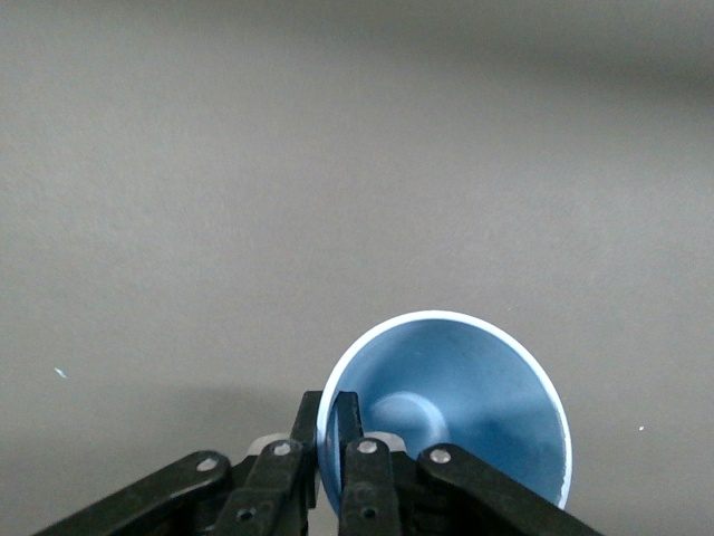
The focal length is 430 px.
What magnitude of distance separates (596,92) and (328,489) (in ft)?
1.32

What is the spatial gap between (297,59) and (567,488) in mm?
338

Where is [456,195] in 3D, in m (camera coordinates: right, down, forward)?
(0.079, -0.063, 0.353)

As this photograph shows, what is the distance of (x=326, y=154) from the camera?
0.34m

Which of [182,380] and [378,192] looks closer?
[182,380]

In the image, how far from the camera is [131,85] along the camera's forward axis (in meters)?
0.33

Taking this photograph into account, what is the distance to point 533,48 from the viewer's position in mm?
378

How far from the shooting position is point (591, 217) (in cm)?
36.9

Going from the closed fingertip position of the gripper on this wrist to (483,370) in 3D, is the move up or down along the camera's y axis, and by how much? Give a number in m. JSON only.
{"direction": "up", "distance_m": 0.022}

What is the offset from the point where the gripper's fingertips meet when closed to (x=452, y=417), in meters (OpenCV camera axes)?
(0.054, 0.006, 0.039)

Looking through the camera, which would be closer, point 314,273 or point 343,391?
point 343,391

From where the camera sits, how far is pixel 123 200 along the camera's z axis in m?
0.32

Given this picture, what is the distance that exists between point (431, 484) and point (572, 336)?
0.29 meters

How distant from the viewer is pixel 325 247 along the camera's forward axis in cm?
33.3

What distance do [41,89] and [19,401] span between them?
223 mm

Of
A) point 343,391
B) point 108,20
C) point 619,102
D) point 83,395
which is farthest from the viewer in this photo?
point 619,102

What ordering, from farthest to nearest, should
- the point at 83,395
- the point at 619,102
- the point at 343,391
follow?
the point at 619,102 → the point at 83,395 → the point at 343,391

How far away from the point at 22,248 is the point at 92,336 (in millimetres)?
79

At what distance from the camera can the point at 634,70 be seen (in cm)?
39.1

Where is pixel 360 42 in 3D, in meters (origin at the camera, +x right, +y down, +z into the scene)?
(0.000, -0.190, 0.355)

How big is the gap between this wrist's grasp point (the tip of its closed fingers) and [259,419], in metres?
0.17

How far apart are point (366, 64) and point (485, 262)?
7.48 inches

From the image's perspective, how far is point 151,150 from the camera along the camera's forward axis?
0.32m

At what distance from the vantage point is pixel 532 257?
1.171ft

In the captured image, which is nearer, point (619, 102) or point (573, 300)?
point (573, 300)

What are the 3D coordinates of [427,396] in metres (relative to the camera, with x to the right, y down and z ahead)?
(0.033, 0.061, 0.211)

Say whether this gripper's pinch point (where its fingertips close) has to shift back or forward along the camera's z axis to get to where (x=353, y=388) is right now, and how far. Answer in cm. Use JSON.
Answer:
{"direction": "forward", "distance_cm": 2.5}
